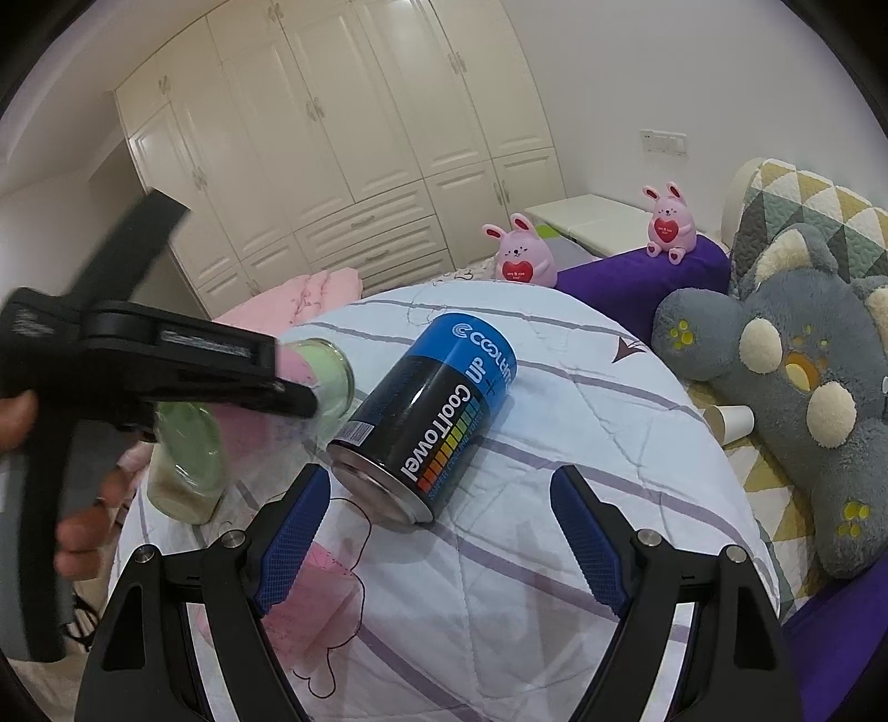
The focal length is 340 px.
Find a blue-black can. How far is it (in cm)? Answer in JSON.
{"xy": [399, 455], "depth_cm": 14.5}
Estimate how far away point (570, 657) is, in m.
0.095
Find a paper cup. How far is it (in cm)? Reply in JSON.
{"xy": [728, 422], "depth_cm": 39.9}
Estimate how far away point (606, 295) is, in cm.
56.2
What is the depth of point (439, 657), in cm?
11.2
